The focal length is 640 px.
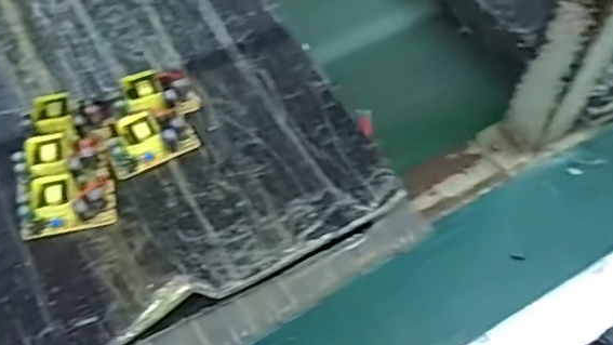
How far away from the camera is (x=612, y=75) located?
0.521 meters

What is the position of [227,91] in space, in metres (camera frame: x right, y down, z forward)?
(-0.064, -0.065, 0.516)

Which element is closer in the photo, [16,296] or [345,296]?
[16,296]

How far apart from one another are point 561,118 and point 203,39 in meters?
0.299

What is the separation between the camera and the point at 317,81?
523 millimetres

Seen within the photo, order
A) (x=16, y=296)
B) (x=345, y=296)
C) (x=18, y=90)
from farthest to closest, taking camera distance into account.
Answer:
1. (x=18, y=90)
2. (x=345, y=296)
3. (x=16, y=296)

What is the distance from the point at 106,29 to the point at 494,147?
34.6 cm

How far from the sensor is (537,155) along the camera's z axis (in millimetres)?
537

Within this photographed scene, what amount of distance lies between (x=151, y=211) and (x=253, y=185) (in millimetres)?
75

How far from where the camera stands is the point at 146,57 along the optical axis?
537mm

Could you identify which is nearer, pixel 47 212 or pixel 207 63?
pixel 47 212

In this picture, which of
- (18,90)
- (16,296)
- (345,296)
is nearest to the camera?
(16,296)

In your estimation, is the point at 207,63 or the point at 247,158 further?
the point at 207,63

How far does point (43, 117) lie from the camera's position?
0.476 meters

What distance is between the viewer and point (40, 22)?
556 mm

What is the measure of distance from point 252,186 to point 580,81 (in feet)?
0.809

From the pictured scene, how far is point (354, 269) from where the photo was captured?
47.5cm

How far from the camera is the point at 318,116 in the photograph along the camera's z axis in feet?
1.648

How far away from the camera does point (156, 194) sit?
46.3 cm

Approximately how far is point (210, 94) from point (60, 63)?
0.442 feet

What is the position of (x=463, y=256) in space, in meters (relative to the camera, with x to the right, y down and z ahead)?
(0.115, 0.062, 0.480)

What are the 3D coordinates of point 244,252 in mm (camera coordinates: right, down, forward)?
(-42, 54, 438)

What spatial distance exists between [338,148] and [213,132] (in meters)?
0.097
